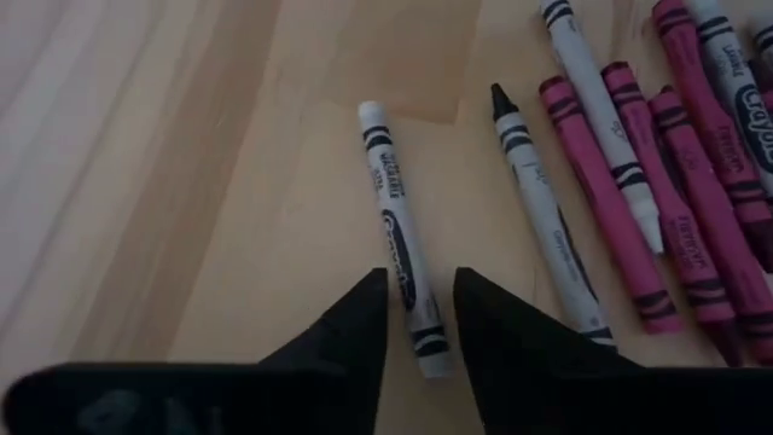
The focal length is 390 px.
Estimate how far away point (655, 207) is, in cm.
10.0
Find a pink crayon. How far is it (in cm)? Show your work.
Pixel: (658, 314)
Edges: (552, 78), (666, 331)
Size in pixels = sqrt((666 - 552)^2 + (331 - 78)^2) = 277 px
Real size ≈ 7.3 cm
Distance = focal length * real size / size in pixels = 390 * 7.3 / 277 = 10.3 cm
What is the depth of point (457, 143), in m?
0.113
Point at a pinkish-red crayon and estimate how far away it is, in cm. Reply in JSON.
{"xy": [722, 145], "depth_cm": 10.3}
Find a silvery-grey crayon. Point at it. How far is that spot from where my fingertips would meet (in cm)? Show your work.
Where the fingertips would meet: pixel (425, 289), depth ≈ 11.0 cm
Silvery-grey crayon: pixel (425, 322), depth ≈ 9.8 cm
Ahead = object depth - fingertip depth = 9.8 - 11.0 = -1.2 cm
Right of the fingertips ≈ -0.1 cm
Down from the fingertips ≈ 0.6 cm
Distance = sqrt(ahead^2 + right^2 + down^2) = sqrt((-1.2)^2 + (-0.1)^2 + 0.6^2) = 1.3 cm
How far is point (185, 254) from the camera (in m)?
0.107
